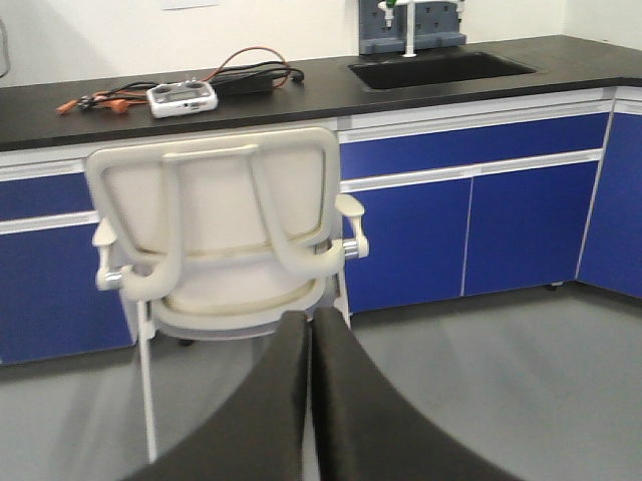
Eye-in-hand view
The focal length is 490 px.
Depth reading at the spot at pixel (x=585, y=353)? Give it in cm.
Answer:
144 cm.
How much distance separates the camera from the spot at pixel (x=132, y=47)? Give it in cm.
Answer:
I'd estimate 176 cm.
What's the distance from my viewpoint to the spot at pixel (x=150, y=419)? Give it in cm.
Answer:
Roughly 115 cm from the viewpoint.
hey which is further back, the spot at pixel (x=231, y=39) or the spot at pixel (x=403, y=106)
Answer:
The more distant is the spot at pixel (x=231, y=39).
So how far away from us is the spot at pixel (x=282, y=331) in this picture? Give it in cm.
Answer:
I'd say 10 cm.
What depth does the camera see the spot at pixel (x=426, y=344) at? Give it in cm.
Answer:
Maybe 153 cm.
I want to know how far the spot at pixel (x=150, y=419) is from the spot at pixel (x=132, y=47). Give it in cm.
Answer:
approx 126 cm
